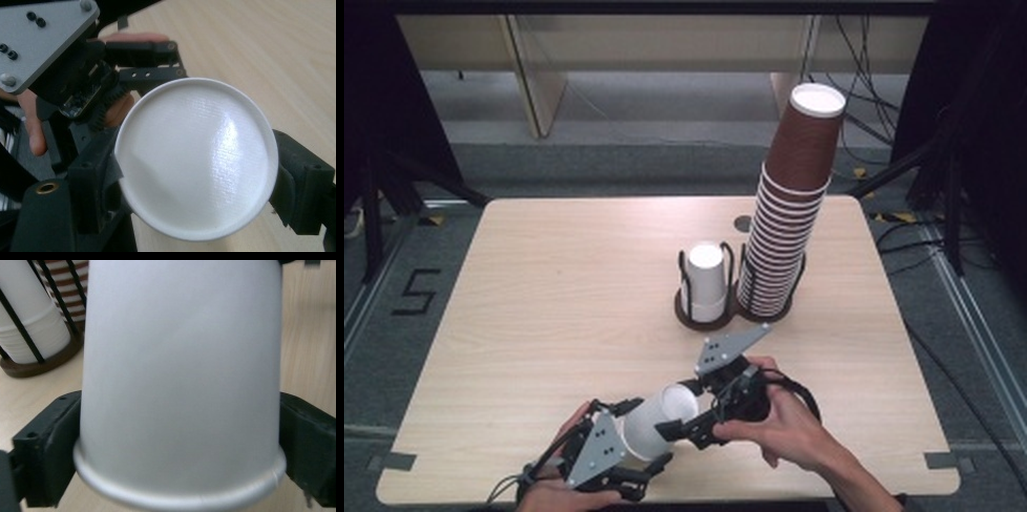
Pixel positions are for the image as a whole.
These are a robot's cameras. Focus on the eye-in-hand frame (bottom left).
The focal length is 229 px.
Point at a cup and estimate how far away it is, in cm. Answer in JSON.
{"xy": [180, 354], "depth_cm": 5.3}
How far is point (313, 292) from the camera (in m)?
0.278
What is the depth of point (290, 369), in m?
0.193
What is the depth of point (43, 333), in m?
0.249
